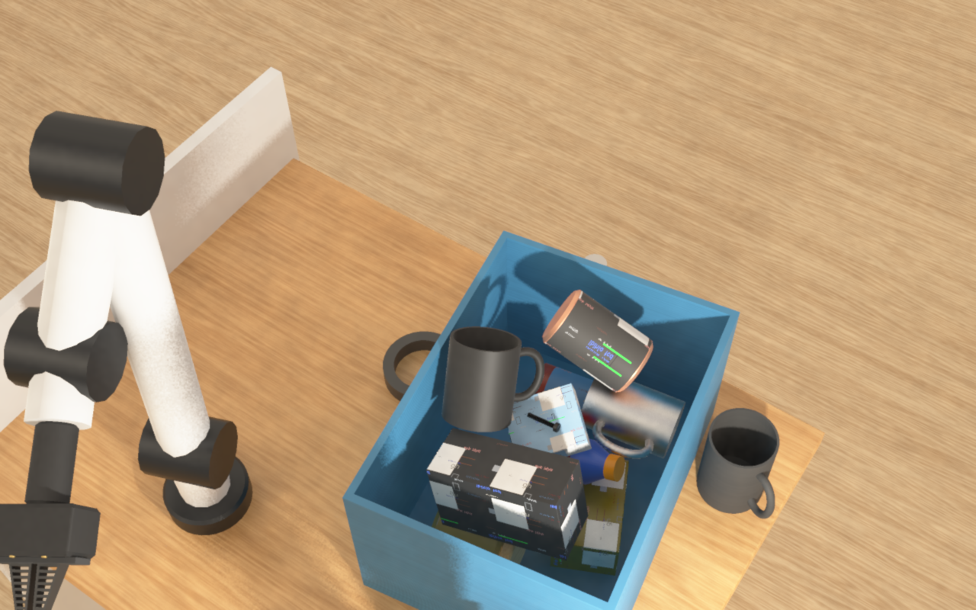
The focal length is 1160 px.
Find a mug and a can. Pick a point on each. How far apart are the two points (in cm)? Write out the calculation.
Mug: pixel (632, 418), depth ≈ 135.8 cm
Can: pixel (598, 341), depth ≈ 131.3 cm
Offset across the image ≈ 10.2 cm
Depth offset = 135.8 - 131.3 = 4.5 cm
Total distance = √(offset across the image² + depth offset²) = √(10.2² + 4.5²) = 11.1 cm
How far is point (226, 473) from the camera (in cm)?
136.4
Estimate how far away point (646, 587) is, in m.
1.37
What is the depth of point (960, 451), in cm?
250.4
